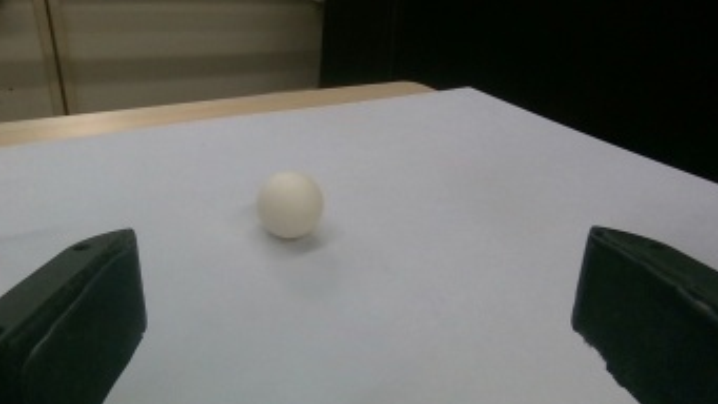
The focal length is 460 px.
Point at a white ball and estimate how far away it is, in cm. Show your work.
Location: (291, 198)
Edges: (279, 236), (300, 173)
Span in the image = sqrt((300 - 279)**2 + (236 - 173)**2) = 66 px
Actual span ~ 3.9 cm
Distance from the camera = focal length * actual span / span in the image = 460 * 3.9 / 66 = 27.2 cm
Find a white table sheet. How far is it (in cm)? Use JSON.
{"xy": [369, 346], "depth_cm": 21.7}
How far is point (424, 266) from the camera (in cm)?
27.4
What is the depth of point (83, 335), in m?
0.066
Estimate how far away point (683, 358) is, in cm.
6.2
